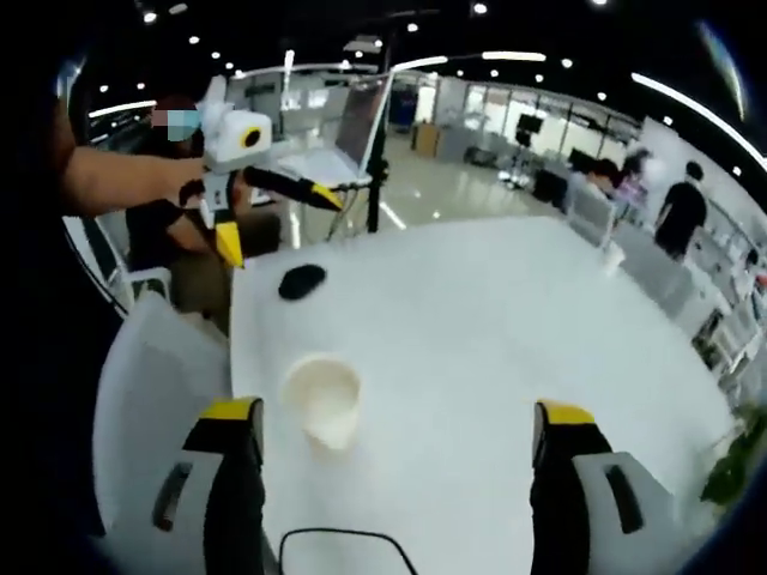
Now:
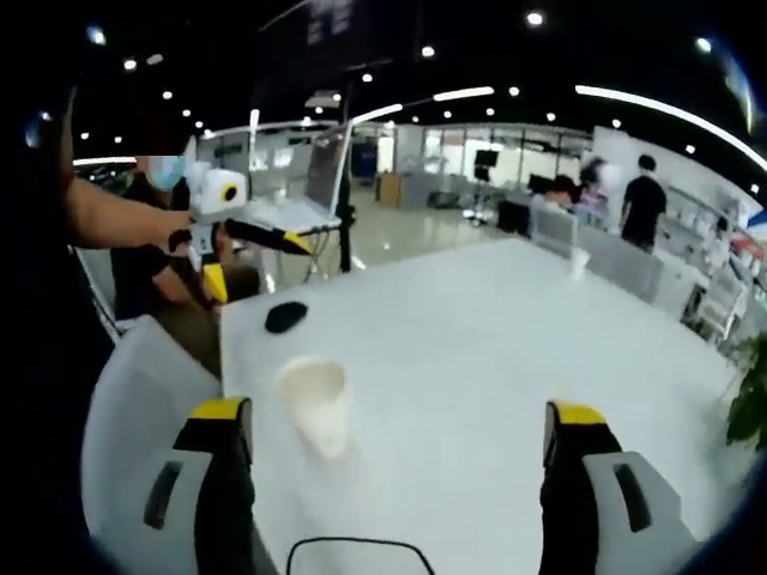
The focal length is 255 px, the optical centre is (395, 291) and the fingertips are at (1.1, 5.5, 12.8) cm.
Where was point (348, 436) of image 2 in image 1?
[356, 429]
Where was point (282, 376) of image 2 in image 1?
[292, 372]
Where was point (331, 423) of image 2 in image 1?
[339, 427]
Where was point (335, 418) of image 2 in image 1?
[345, 420]
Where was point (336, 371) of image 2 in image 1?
[347, 375]
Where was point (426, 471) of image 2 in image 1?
[427, 471]
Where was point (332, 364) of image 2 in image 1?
[344, 367]
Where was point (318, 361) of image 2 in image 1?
[329, 360]
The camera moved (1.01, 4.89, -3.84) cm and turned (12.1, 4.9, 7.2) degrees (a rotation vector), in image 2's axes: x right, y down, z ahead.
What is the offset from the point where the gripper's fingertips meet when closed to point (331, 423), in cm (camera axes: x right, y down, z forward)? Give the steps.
In image 1: (339, 427)
Lens distortion: noticeable, but triangulation still works here
With the camera's turn undone = (339, 427) rotated by (-12.1, -4.9, -7.2) degrees = (329, 520)
Disparity in y = 520 - 423 = 97 px
Pixels from centre = 520 - 291 = 229 px
Depth = (focal length * move down - pixels from centre * move ahead) / disparity = (255 * 4.89 - 229 * (-3.84)) / 97 = (1246.95 - (-879.36)) / 97 = 2126.31 / 97 = 21.9 cm
Right of the camera ~ -6.3 cm
Down from the camera ~ 12.8 cm
Offset = (right, down, depth) - fingertips = (-6.3, 12.8, 21.9) - (1.1, 5.5, 12.8) = (-7.4, 7.3, 9.1) cm
If I closed now, would that point be between the fingertips? no
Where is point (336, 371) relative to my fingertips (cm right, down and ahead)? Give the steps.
In image 1: (347, 375)
Lens distortion: small
With the camera's turn undone = (347, 375) rotated by (-12.1, -4.9, -7.2) degrees = (334, 450)
Disparity in y = 450 - 371 = 79 px
Pixels from centre = 450 - 291 = 159 px
Depth = (focal length * move down - pixels from centre * move ahead) / disparity = (255 * 4.89 - 159 * (-3.84)) / 79 = (1246.95 - (-610.56)) / 79 = 1857.51 / 79 = 23.5 cm
Right of the camera ~ -5.8 cm
Down from the camera ~ 7.8 cm
Offset = (right, down, depth) - fingertips = (-5.8, 7.8, 23.5) - (1.1, 5.5, 12.8) = (-6.9, 2.3, 10.7) cm
If I closed now, would that point be between the fingertips? no
